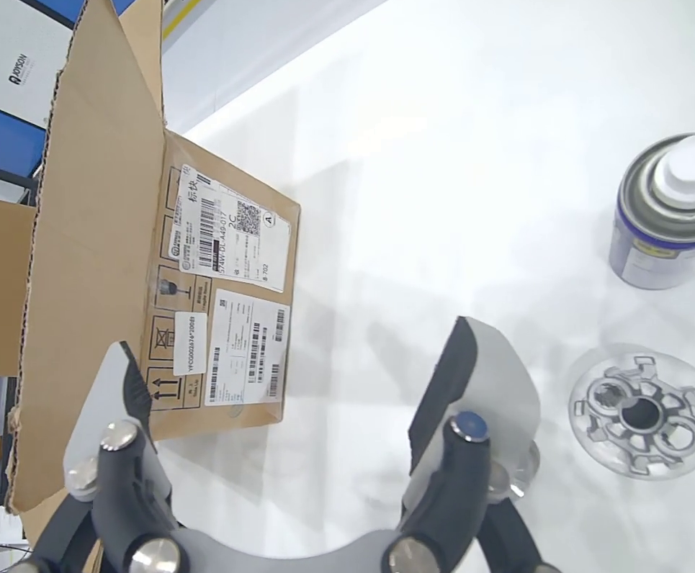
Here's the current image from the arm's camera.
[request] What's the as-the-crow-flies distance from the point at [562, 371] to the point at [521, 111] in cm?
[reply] 18.8 centimeters
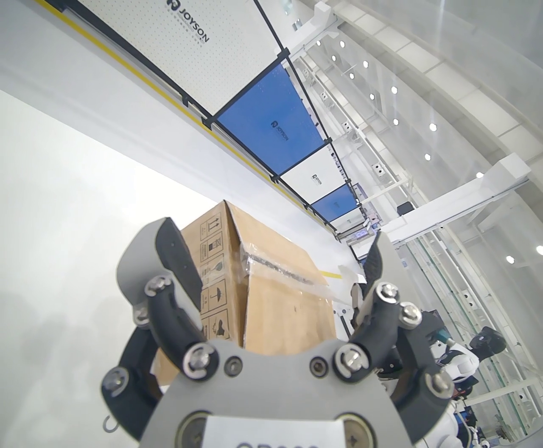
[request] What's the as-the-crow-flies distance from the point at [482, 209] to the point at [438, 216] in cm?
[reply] 243.4 centimeters
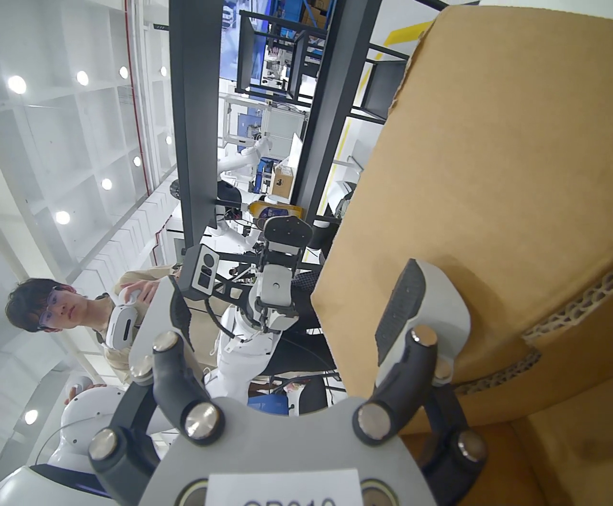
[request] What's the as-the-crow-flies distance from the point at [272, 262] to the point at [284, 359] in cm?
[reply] 66.3 centimeters
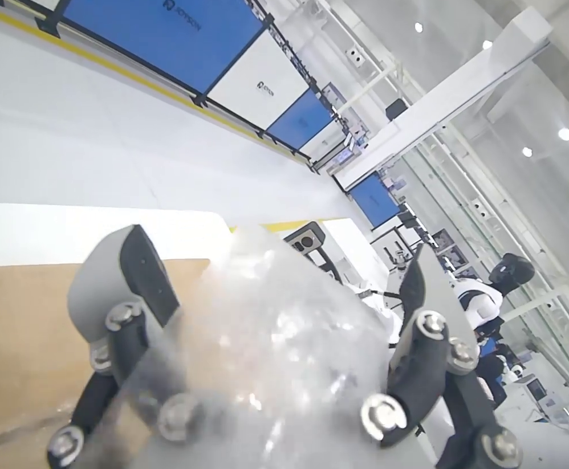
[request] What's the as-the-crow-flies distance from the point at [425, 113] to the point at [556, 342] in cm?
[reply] 642.3 centimeters
